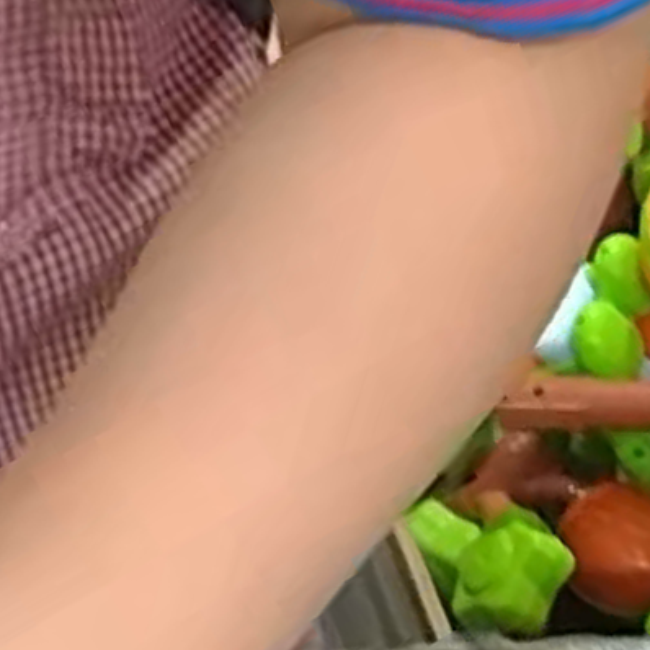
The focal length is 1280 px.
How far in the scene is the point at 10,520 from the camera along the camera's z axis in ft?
0.588

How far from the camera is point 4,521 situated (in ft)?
0.586

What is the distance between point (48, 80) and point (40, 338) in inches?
3.32

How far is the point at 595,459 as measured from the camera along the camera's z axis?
0.844 m

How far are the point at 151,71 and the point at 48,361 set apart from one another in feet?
0.324

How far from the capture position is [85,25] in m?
0.377

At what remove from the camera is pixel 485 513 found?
740 mm

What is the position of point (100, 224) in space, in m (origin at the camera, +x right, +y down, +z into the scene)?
(-0.070, -0.031, 0.412)

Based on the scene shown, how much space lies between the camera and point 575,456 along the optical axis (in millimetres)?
869

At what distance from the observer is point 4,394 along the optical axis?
41.7 centimetres

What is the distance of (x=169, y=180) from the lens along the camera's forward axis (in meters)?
0.414

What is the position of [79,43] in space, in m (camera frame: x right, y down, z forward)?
(-0.070, -0.080, 0.379)

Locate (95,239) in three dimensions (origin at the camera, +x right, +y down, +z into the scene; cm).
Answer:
(-7.2, -2.7, 41.2)

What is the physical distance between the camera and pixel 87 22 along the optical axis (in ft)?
1.237
